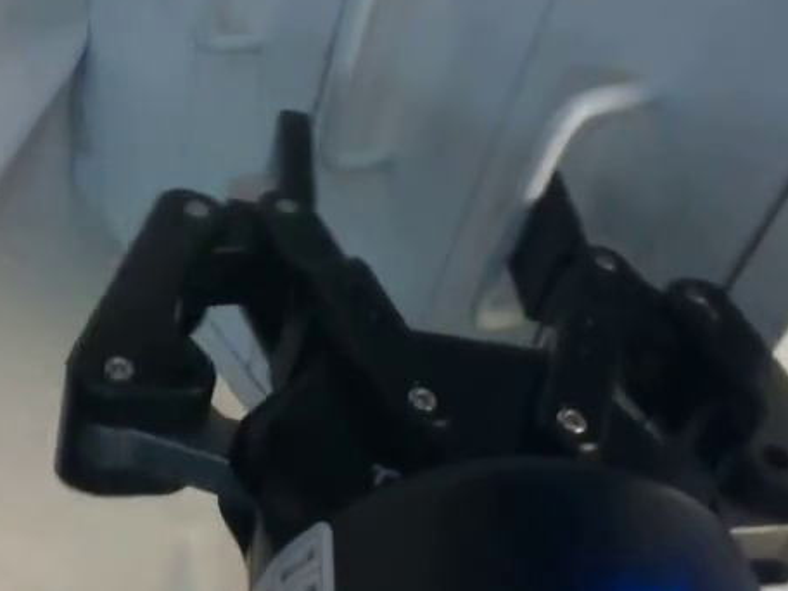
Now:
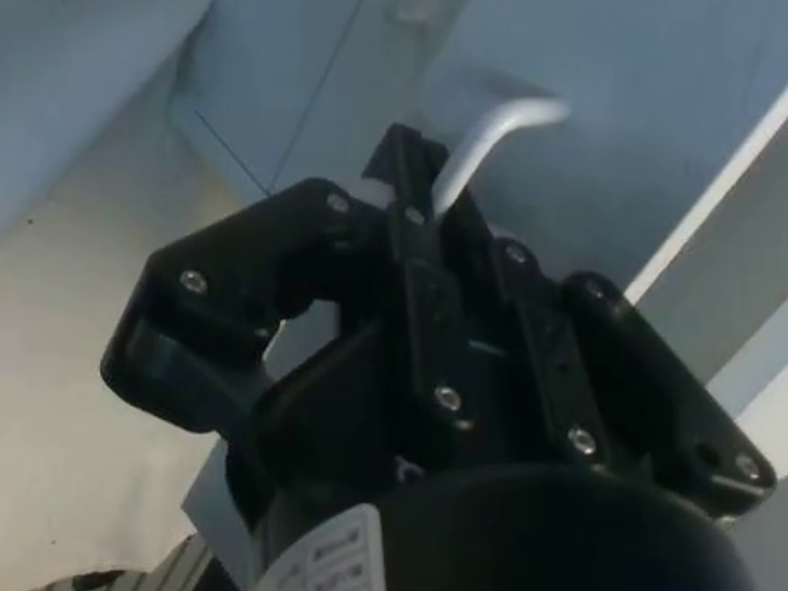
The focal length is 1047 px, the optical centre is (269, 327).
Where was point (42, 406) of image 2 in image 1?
[31, 502]
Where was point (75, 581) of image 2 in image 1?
out of view
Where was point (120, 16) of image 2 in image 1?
out of view
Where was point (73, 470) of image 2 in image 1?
[95, 561]
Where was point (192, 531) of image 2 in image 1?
out of view
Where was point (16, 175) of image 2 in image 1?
out of view
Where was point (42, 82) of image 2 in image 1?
out of view
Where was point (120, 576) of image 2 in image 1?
out of view
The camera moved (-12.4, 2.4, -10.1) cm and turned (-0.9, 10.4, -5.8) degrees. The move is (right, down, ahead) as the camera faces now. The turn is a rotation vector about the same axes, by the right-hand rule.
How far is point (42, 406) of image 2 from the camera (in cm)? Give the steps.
Same point in image 1: (31, 502)
Lens distortion: small
Without the rotation = (31, 502) rotated by (0.9, -10.4, 5.8) degrees = (-196, 459)
Shift in x = -196 - 42 = -238 px
Pixels from centre = -196 - 269 = -465 px
Depth = (focal length · move right - pixels from centre · move ahead) / shift = (1047 · (-12.4) - (-465) · (-10.1)) / (-238) = (-12982.8 - 4696.5) / (-238) = -17679.3 / (-238) = 74.3 cm
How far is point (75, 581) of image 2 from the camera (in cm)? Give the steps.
Same point in image 1: out of view, so can't triangulate
Estimated depth ≈ 99.3 cm
